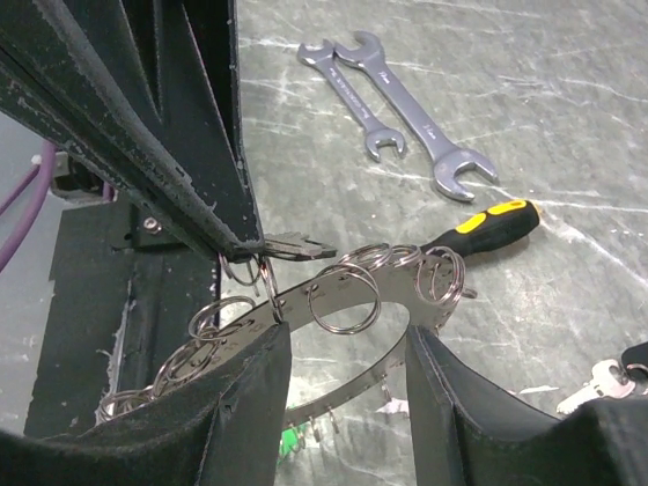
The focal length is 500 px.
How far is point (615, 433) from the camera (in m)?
0.03
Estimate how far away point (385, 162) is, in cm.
41.5
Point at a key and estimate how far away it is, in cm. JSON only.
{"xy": [609, 384], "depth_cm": 31.5}
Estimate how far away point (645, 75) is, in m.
0.45
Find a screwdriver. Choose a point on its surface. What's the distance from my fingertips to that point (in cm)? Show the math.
Where the fingertips would meet: pixel (348, 338), depth ≈ 14.9 cm
Screwdriver: pixel (503, 225), depth ≈ 34.8 cm
Ahead = object depth − fingertip depth = 34.8 − 14.9 = 19.9 cm
Right of the fingertips ≈ 10.0 cm
Down from the fingertips ≈ -5.4 cm
Straight-line distance = √(ahead² + right² + down²) = √(19.9² + 10.0² + (-5.4)²) = 22.9 cm
